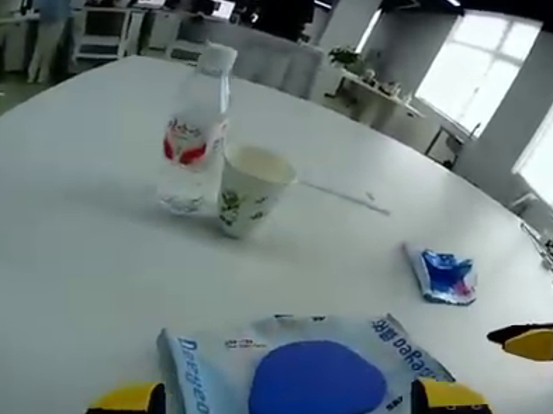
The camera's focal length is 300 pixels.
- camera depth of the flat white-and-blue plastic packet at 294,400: 163 millimeters
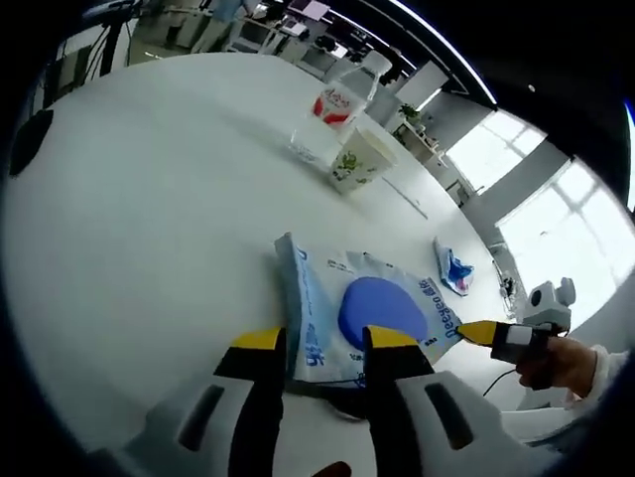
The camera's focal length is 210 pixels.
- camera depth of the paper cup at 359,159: 241 millimeters
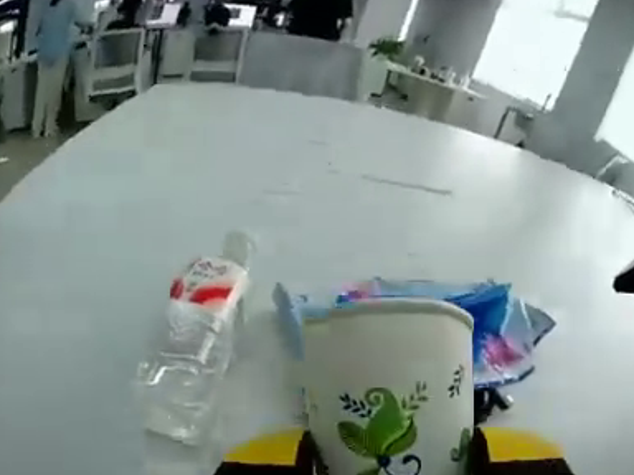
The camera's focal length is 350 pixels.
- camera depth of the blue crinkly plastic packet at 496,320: 219 millimeters
